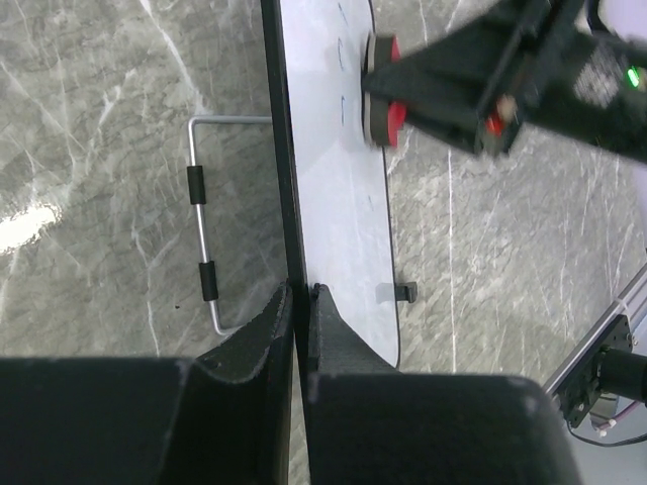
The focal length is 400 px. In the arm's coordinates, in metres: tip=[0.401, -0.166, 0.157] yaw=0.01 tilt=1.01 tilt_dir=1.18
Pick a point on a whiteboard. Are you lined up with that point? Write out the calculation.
Whiteboard: pixel (340, 171)
Spot straight below the gripper: (203, 271)
Offset right in the picture ≈ 0.037 m
Offset up in the picture ≈ 0.055 m
Picture right, in the arm's axes = (cos(yaw), sin(yaw)) = (cos(0.01), sin(0.01)) = (1.000, 0.010)
Picture up, in the arm's axes = (-sin(yaw), cos(yaw)) = (-0.010, 1.000)
Move = offset right × picture right + offset up × picture up = 0.037 × (1.000, 0.010) + 0.055 × (-0.010, 1.000) = (0.036, 0.055) m
New position = tip + move = (0.401, -0.166) + (0.036, 0.055) = (0.437, -0.111) m
Distance to move = √(0.036² + 0.055²) = 0.066 m
Lined up (within 0.02 m)? 0.066 ≥ 0.02, so no
